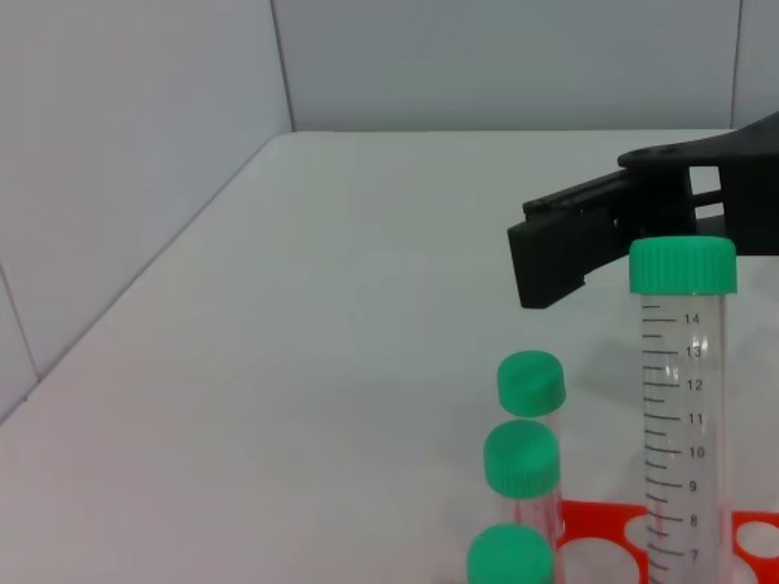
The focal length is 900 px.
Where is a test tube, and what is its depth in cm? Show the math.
Position in the image: (510, 553)
Endpoints: (469, 553), (552, 553)
Apparent size = 552 − 469 = 83 px
Actual size ≈ 2.0 cm
Distance = focal length × actual size ÷ apparent size = 900 × 2.0 ÷ 83 = 21.7 cm
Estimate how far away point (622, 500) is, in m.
0.390
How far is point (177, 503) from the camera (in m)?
0.401
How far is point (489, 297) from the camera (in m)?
0.536
